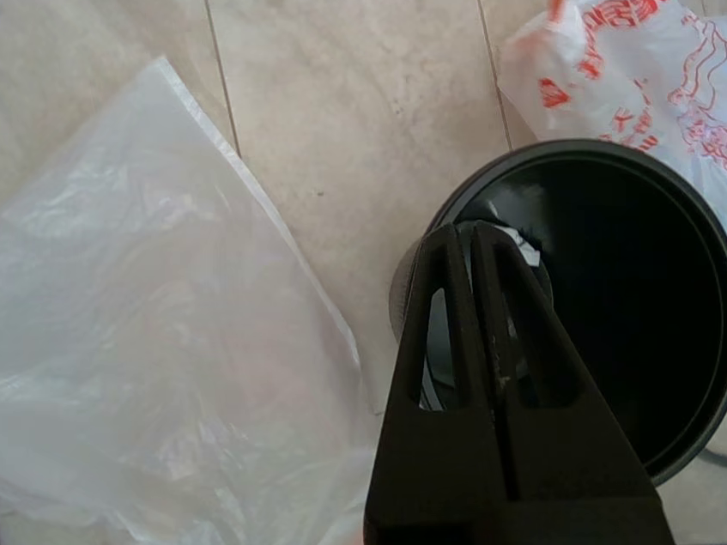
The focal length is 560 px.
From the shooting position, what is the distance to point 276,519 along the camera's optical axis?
38.0cm

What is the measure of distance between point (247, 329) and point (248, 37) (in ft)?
1.15

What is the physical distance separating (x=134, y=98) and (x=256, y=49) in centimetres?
15.1

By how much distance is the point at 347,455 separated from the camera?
1.319 ft

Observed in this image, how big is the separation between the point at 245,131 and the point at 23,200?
0.723 feet

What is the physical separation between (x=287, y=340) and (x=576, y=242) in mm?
306

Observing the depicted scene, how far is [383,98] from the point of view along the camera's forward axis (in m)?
0.64

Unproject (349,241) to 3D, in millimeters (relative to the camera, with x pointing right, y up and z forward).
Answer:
(-15, 34, 627)

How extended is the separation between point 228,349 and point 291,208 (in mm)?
234

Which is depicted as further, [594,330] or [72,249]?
[594,330]

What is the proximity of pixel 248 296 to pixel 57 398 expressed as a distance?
14.4 centimetres

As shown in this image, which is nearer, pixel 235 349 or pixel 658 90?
pixel 235 349

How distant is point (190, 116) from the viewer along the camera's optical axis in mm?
546

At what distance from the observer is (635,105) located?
1.615 ft

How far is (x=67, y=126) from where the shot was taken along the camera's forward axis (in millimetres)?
598

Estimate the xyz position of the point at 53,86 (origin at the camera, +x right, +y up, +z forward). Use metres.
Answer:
(-0.311, 0.188, 0.597)

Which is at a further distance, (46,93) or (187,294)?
(46,93)

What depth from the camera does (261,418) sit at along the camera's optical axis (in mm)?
400

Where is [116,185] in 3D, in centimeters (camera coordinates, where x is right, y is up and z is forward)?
(-20.7, 7.3, 49.4)

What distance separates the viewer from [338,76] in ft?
2.07

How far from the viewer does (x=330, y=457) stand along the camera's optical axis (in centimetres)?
39.8

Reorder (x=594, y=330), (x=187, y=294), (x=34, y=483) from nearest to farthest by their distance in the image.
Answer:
(x=34, y=483)
(x=187, y=294)
(x=594, y=330)

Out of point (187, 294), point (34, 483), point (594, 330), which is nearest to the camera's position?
point (34, 483)
